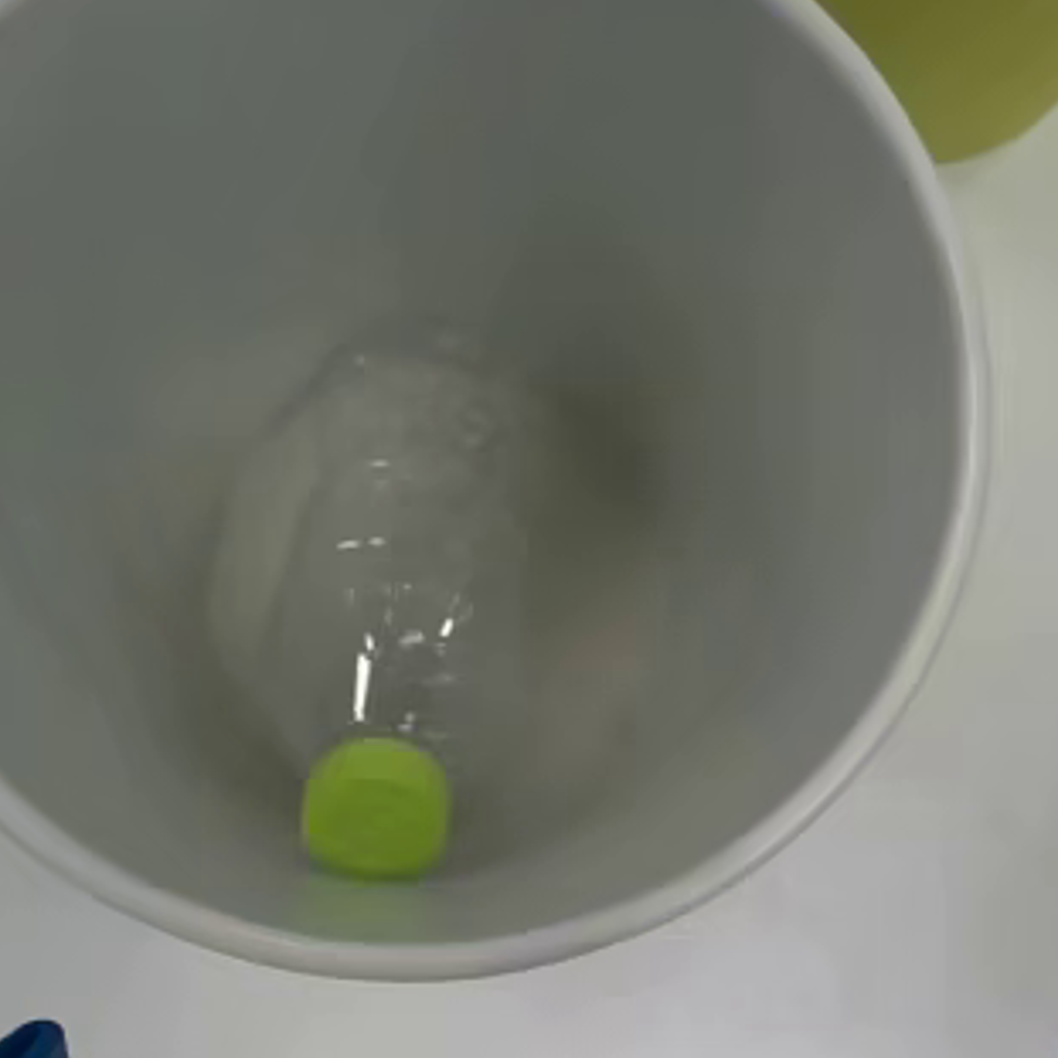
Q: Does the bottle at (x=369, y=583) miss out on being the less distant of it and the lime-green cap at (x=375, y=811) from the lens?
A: yes
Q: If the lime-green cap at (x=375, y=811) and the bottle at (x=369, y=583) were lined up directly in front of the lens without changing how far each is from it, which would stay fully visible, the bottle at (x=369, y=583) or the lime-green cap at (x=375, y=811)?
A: the lime-green cap
